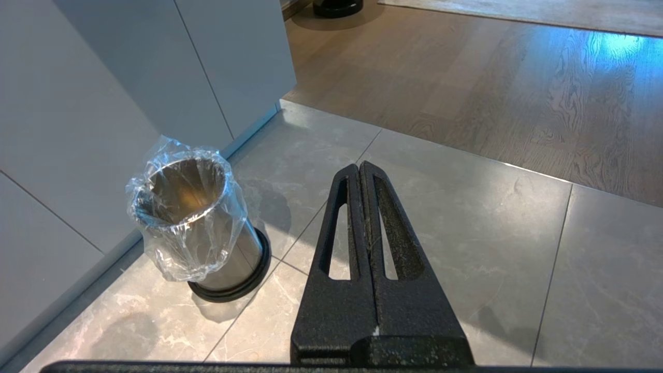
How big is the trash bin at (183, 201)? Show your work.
Real size ≈ 40.5 cm
Endpoints: (155, 145), (233, 299)
Size in pixels = √((233 - 155)² + (299 - 145)²) = 173 px
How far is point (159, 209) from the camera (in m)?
0.716
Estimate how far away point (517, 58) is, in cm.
137.6
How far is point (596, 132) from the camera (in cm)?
105.9
